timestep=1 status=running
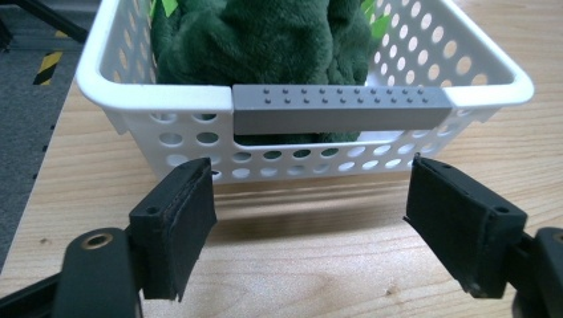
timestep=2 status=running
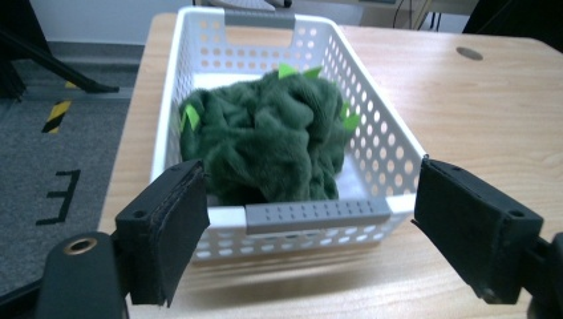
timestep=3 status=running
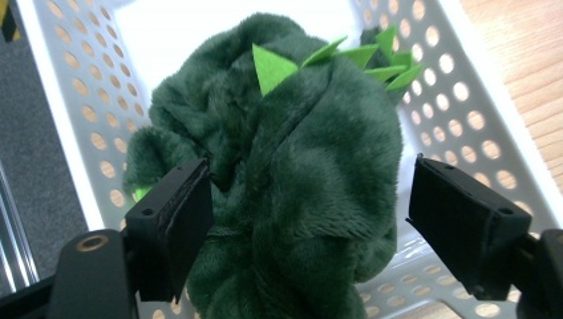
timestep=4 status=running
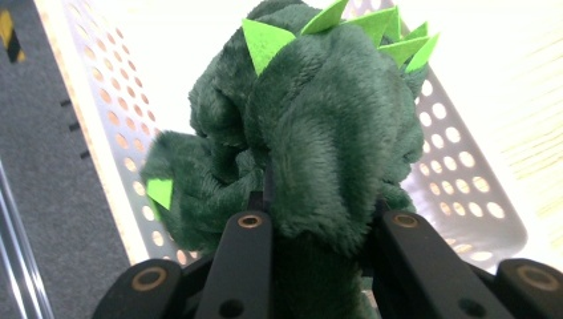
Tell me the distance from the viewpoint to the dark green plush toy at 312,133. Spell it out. three inches
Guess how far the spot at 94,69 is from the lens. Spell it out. six inches
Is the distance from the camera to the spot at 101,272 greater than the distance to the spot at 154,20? yes
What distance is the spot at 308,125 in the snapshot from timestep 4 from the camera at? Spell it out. three inches
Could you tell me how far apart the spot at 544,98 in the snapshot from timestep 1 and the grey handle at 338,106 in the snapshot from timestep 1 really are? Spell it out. ten inches
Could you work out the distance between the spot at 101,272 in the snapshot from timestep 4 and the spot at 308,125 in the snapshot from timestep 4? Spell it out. thirty-seven inches
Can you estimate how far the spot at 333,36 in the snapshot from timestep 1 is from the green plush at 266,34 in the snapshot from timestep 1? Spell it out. two inches
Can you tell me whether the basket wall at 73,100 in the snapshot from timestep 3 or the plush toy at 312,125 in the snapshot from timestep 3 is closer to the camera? the plush toy
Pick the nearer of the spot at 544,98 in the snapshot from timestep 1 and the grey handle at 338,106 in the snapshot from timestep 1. the grey handle at 338,106 in the snapshot from timestep 1
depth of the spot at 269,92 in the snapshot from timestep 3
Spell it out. four inches
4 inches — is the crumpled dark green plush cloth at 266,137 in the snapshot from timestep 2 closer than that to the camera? no
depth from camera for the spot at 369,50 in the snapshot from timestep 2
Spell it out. eighteen inches
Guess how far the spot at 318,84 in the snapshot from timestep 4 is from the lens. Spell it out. three inches
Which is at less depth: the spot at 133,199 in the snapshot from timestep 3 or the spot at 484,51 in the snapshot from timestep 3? the spot at 133,199 in the snapshot from timestep 3
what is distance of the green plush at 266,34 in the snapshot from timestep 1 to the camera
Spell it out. four inches
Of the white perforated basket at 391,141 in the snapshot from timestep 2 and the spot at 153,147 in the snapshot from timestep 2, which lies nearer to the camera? the white perforated basket at 391,141 in the snapshot from timestep 2
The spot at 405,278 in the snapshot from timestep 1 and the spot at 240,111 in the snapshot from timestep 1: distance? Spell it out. five inches
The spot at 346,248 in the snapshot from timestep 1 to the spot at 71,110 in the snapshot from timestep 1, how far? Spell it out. seven inches
